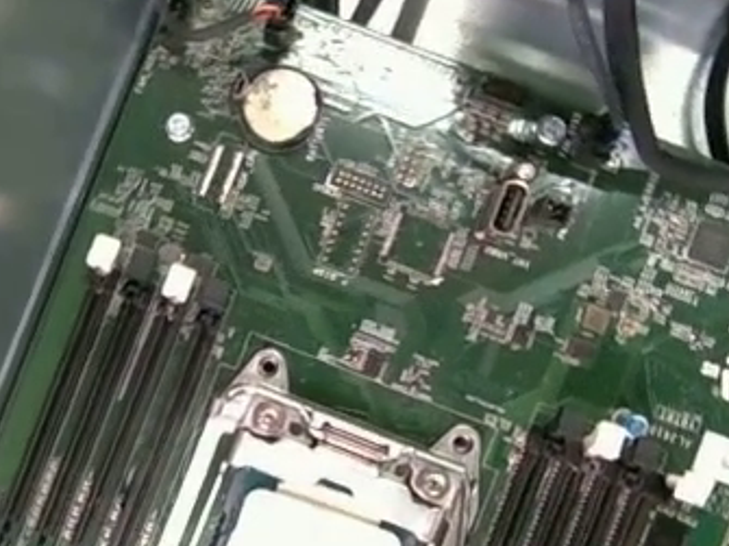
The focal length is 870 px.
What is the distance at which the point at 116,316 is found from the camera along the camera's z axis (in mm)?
225

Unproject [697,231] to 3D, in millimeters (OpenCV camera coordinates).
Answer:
(89, -11, 248)

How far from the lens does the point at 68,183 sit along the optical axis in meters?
0.216

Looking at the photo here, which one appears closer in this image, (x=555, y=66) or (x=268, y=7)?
(x=268, y=7)

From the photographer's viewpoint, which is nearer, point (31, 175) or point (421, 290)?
point (31, 175)

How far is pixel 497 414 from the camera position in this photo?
23.8 cm

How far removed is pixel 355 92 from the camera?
24.0 centimetres

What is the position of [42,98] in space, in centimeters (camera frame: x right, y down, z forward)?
(-6.7, -3.6, 17.4)

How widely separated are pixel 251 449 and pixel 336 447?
0.073 feet

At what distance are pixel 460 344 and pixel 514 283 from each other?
2.2 cm

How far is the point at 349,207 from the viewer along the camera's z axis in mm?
237

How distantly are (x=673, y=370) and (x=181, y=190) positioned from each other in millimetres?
141

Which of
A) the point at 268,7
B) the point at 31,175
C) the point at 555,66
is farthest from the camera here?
the point at 555,66

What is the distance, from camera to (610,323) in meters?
0.244

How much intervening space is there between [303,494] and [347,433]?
0.064 feet

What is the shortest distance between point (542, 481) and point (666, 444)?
36 mm

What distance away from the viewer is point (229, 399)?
0.741 ft

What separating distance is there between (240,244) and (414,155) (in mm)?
53

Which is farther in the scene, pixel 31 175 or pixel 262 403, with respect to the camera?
pixel 262 403

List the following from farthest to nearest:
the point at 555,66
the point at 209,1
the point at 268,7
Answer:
the point at 555,66 > the point at 209,1 > the point at 268,7

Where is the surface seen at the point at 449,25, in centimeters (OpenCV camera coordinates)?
(2.4, -7.2, 25.9)

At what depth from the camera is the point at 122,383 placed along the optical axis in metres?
0.224

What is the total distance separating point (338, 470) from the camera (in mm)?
225
